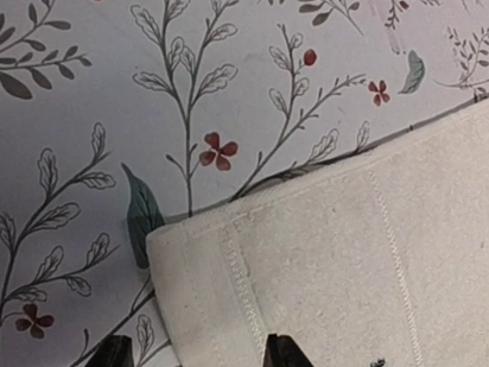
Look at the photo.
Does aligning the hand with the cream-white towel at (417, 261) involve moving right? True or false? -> True
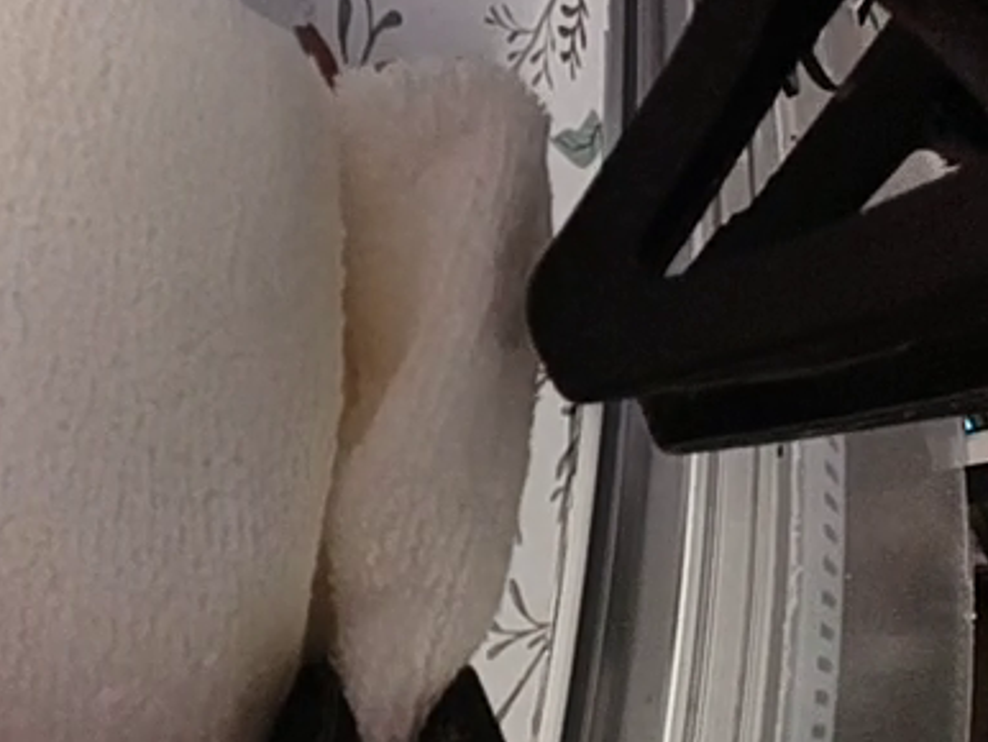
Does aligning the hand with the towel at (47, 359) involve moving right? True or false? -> False
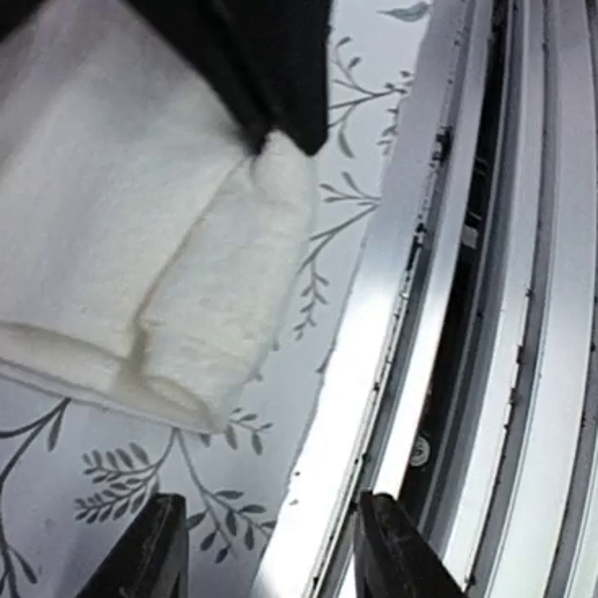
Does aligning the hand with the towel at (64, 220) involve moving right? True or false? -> False
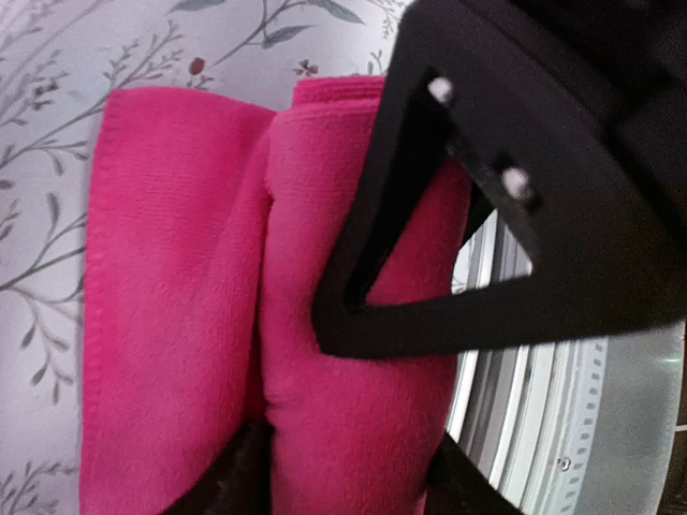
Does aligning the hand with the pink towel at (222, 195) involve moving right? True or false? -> False
